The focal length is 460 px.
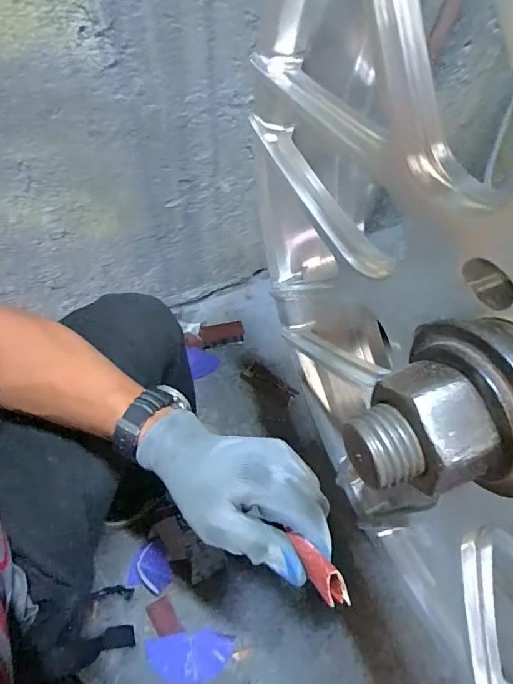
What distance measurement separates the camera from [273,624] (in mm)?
755

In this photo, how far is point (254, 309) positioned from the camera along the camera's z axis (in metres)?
1.016

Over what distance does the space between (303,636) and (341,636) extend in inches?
2.43

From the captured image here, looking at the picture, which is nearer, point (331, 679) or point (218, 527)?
point (218, 527)

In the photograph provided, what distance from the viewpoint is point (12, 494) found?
1.516ft

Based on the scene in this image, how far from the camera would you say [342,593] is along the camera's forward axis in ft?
0.937

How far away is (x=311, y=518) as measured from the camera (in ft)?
1.012

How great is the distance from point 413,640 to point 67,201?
2.840 feet

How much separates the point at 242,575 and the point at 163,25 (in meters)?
0.810

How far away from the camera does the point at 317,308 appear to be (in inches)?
17.81

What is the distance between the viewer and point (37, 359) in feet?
1.306

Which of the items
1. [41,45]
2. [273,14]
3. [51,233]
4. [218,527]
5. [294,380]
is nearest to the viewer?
[218,527]

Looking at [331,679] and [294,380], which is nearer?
[331,679]

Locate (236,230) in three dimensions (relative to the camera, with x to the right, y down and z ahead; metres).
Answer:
(-0.038, -0.211, 0.865)

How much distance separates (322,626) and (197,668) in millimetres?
210

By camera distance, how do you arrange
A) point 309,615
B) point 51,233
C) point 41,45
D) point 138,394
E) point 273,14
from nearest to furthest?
point 138,394
point 41,45
point 273,14
point 51,233
point 309,615

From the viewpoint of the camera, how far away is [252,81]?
0.606 m

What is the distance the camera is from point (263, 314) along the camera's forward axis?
1.009 m

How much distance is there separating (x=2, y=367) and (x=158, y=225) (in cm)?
43.4

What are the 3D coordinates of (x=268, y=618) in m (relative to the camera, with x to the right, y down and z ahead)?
(0.019, 0.460, 0.760)

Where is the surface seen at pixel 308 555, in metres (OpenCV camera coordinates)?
(0.034, 0.139, 0.296)

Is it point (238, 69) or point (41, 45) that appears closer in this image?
point (41, 45)

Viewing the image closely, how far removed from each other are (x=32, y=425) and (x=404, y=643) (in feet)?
2.214
